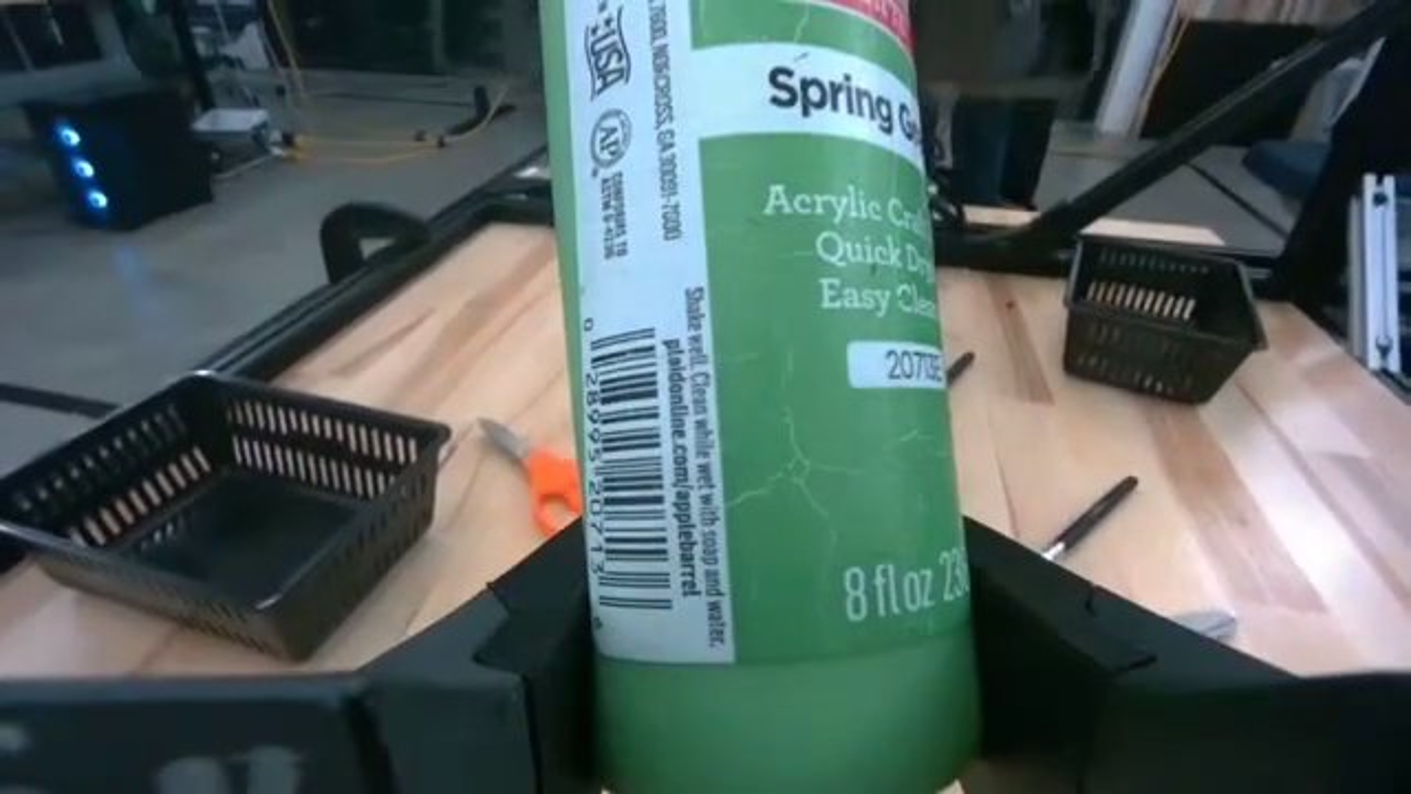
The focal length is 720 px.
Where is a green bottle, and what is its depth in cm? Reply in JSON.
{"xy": [761, 411], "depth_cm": 6.6}
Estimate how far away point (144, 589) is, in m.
0.261
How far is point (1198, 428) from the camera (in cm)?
42.8
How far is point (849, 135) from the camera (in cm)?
7.0
